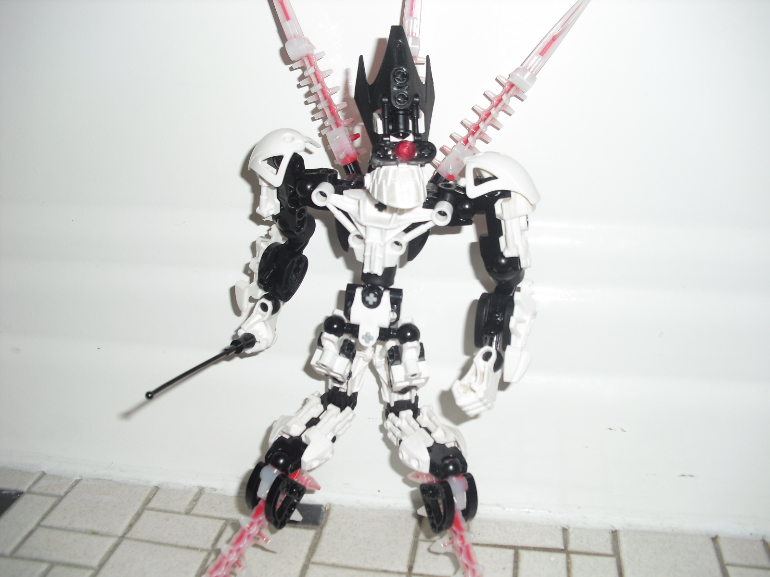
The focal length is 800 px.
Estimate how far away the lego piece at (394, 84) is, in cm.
29.8
